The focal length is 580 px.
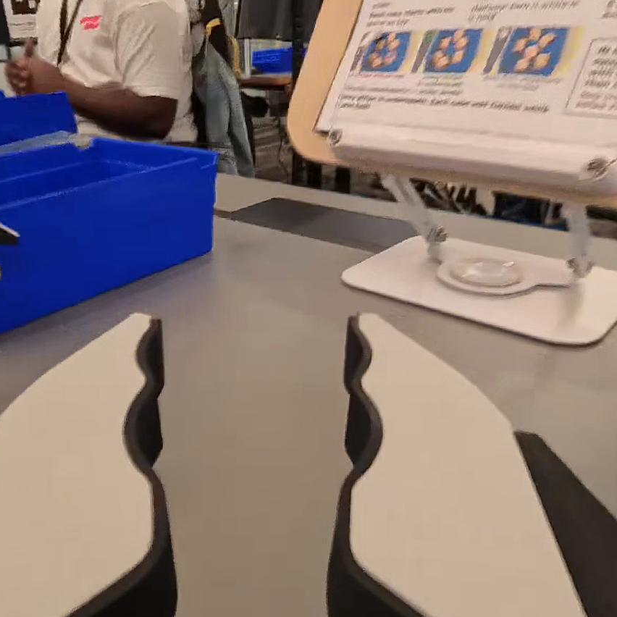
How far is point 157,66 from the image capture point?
1.398 metres

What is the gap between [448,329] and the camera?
1.543 feet

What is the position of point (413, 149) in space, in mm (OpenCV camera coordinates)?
(72, -109, 432)

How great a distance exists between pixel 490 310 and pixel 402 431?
41.7cm

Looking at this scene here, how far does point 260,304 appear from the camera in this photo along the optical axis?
51.4 centimetres

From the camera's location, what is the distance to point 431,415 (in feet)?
0.317

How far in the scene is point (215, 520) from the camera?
276 mm

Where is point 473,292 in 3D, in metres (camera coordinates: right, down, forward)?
(0.140, -0.010, 0.522)

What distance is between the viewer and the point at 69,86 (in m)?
1.325

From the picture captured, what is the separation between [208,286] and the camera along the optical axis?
0.551 meters

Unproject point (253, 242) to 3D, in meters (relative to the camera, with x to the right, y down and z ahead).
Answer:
(-0.065, -0.070, 0.662)

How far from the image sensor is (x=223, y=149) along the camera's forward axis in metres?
1.589

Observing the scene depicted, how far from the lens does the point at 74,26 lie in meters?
1.371
